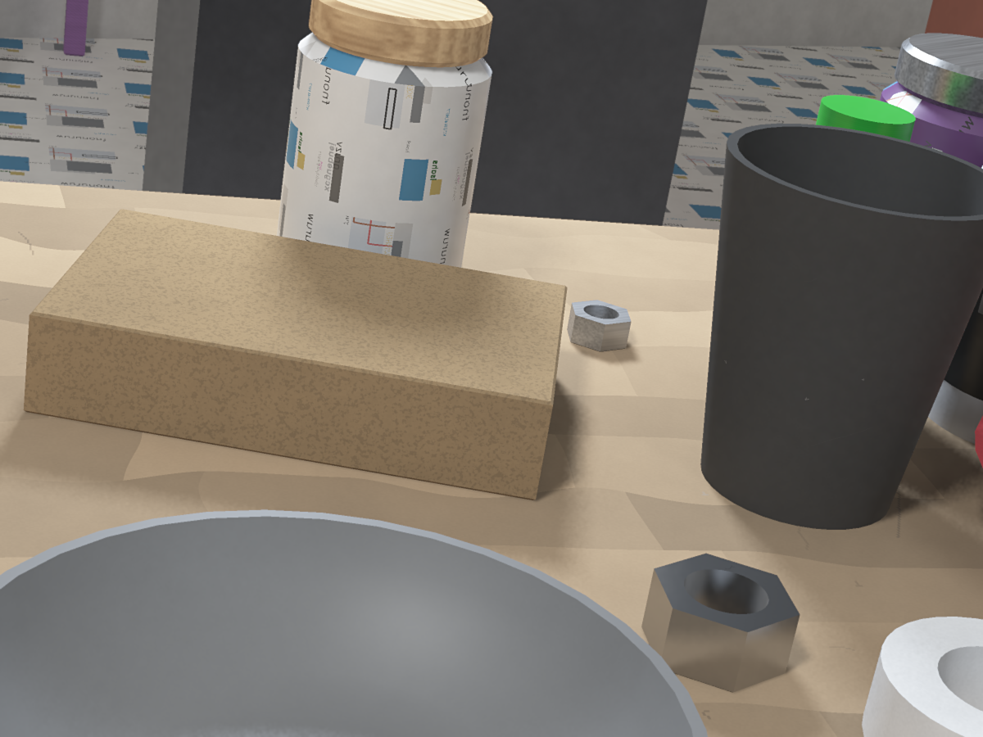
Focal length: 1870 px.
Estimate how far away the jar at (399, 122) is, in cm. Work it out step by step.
Actual size ≈ 6.2 cm
Edges: (291, 106), (481, 135)
Apparent size = sqrt((481 - 291)^2 + (135 - 106)^2) = 192 px
Depth = focal length * actual size / apparent size = 1870 * 6.2 / 192 = 60.4 cm
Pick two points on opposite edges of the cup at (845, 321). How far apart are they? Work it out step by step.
Actual size ≈ 11.9 cm
Edges: (829, 529), (861, 131)
Apparent size = sqrt((861 - 829)^2 + (529 - 131)^2) = 399 px
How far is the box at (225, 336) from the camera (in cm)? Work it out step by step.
Actual size ≈ 14.4 cm
Edges: (38, 304), (553, 393)
Apparent size = sqrt((553 - 38)^2 + (393 - 304)^2) = 523 px
Depth = focal length * actual size / apparent size = 1870 * 14.4 / 523 = 51.5 cm
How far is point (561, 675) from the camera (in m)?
0.400
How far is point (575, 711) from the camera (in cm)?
39.3
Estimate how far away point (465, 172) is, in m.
0.610
